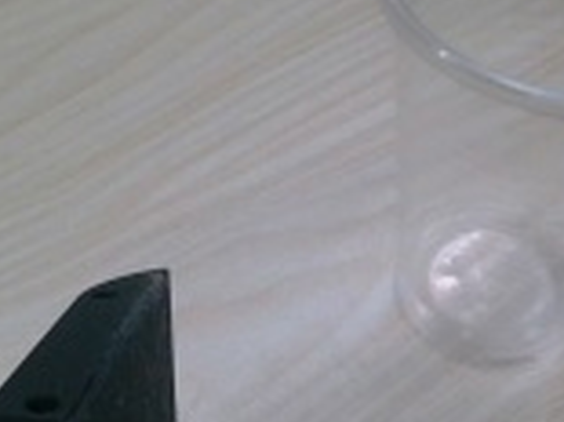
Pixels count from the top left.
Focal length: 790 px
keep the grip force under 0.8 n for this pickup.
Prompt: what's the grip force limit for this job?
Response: the grip force should stay under 0.8 n.

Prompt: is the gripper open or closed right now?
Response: can't tell, only one finger shows

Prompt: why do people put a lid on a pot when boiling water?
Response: it traps the heat so the water boils faster.

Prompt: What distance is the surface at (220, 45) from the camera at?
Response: The surface at (220, 45) sits about 10.6in away.

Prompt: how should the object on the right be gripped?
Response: gently, so it doesn't get squashed

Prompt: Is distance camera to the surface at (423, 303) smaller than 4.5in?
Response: no

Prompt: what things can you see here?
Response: there's a clear plastic cup on a pale wood-grain surface, with a dark pointed piece at the lower left.

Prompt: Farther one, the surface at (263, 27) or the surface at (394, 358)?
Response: The surface at (263, 27).

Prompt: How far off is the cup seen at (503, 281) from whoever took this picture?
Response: It's about 6.7in away.

